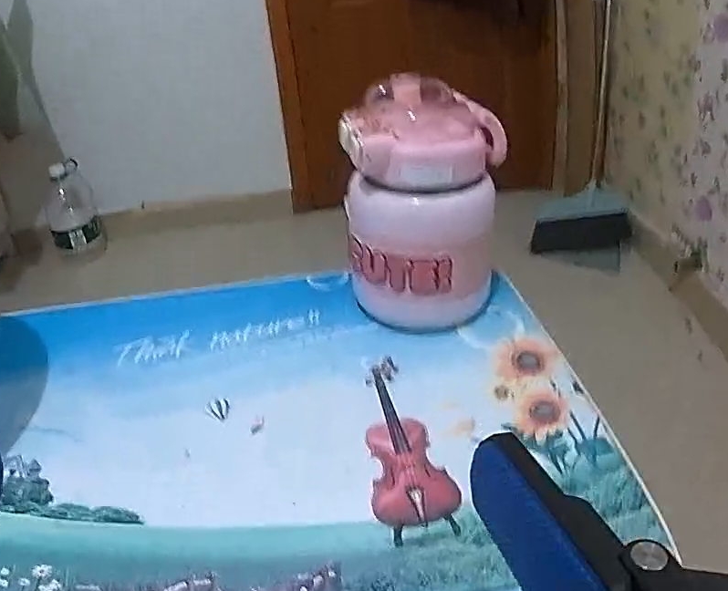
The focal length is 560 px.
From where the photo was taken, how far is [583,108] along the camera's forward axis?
1.54 m

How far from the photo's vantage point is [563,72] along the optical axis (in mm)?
1604

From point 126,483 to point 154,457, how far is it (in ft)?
0.08

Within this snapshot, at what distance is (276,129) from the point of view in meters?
1.64

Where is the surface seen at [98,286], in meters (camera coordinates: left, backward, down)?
(0.752, -1.463, -0.021)

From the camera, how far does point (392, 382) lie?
1.154 ft

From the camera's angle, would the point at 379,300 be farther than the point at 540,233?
No

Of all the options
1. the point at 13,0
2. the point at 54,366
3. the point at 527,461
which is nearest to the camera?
the point at 527,461

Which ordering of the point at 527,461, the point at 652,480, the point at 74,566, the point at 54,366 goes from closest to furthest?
the point at 527,461 < the point at 74,566 < the point at 54,366 < the point at 652,480

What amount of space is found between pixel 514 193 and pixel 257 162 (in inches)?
33.93

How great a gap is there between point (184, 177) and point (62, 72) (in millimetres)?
520

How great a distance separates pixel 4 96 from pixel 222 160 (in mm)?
703

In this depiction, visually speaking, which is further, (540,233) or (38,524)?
(540,233)

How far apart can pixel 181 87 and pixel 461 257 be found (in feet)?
4.68

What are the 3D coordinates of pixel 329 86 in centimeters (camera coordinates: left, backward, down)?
(8.5, -157.9, -62.0)

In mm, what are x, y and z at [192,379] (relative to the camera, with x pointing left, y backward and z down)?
(114, -359, 58)

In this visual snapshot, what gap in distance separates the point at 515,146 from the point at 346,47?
65.2 cm

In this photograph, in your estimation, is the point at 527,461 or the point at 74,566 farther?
the point at 74,566

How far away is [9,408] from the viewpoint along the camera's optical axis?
32.6cm

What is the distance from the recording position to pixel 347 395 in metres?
0.34

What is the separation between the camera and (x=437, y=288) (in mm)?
369

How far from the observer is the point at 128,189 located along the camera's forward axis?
1.66 meters

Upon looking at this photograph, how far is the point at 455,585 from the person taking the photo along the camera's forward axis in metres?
0.23
